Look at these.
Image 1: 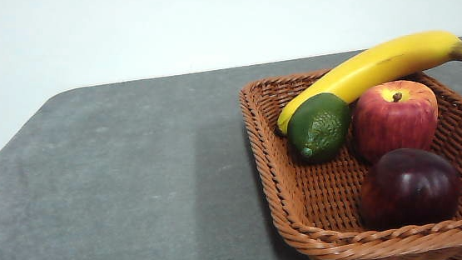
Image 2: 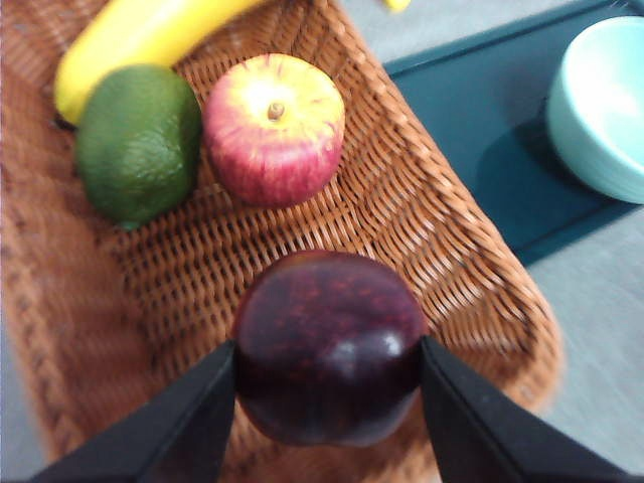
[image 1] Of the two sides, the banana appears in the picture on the right.
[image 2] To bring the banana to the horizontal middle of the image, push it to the right.
